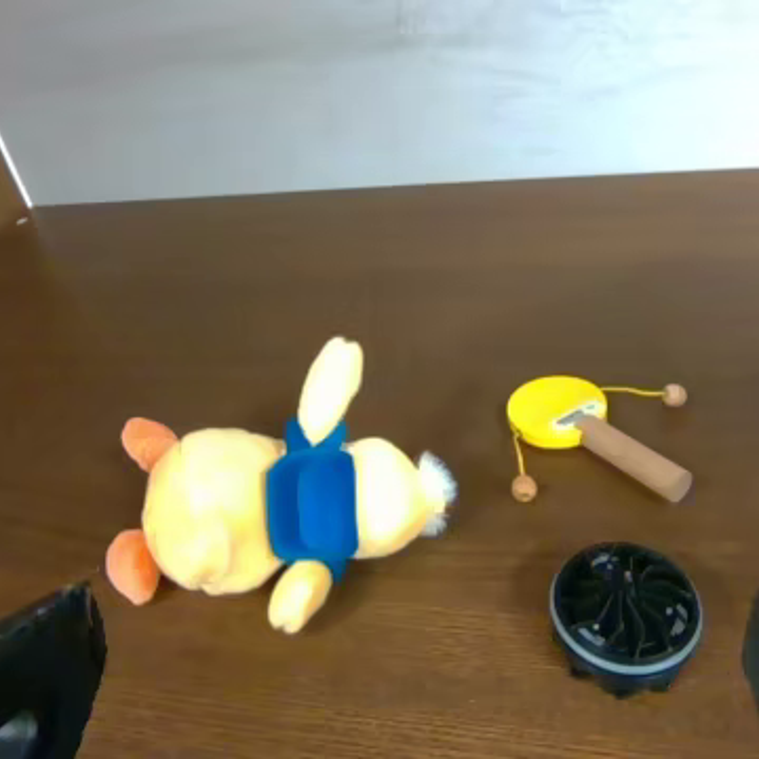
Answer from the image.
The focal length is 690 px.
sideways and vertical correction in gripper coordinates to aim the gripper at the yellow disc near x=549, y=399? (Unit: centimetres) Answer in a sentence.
To line the gripper up with the yellow disc near x=549, y=399 in its own frame, it should move 6.1 centimetres to the right and 8.8 centimetres down.
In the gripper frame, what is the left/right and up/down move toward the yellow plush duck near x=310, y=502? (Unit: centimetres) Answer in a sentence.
The sideways and vertical offset from the gripper's axis to the yellow plush duck near x=310, y=502 is 4.4 centimetres to the left and 8.4 centimetres down.
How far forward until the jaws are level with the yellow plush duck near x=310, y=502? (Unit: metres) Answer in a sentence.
The approach depth from the fingertips to the yellow plush duck near x=310, y=502 is about 0.144 metres.
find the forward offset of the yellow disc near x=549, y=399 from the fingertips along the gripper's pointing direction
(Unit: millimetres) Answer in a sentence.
In the pointing direction, the distance still to close between the jaws and the yellow disc near x=549, y=399 is 237 millimetres.
